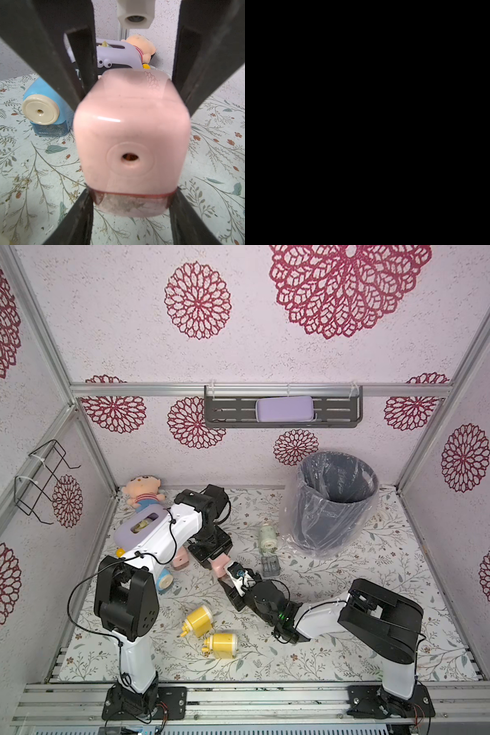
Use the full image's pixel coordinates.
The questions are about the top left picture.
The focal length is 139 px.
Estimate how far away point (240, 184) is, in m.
0.229
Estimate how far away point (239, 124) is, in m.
0.350
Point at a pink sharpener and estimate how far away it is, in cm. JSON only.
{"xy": [131, 136], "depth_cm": 5.5}
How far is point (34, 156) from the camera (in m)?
0.219
